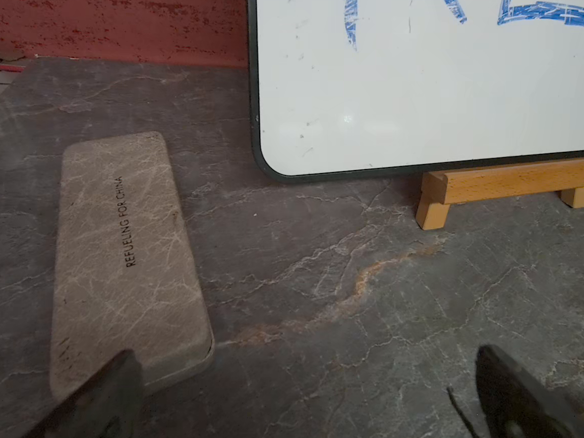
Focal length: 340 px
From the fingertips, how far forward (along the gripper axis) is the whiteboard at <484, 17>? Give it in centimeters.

About 17.6cm.

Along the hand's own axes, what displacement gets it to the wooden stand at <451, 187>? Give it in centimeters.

9.5cm right / 2.3cm down / 13.4cm forward.

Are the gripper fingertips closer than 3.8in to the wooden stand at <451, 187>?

No.

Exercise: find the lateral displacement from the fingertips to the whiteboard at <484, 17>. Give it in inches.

4.5in right.

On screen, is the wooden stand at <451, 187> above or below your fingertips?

Above.

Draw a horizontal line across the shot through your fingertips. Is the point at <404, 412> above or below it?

Below.

